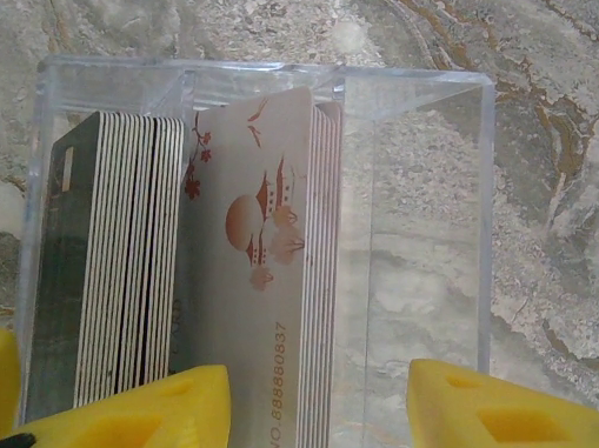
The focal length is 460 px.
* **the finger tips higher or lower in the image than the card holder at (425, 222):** lower
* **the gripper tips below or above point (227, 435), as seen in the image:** above
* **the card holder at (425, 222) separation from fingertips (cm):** 8.6
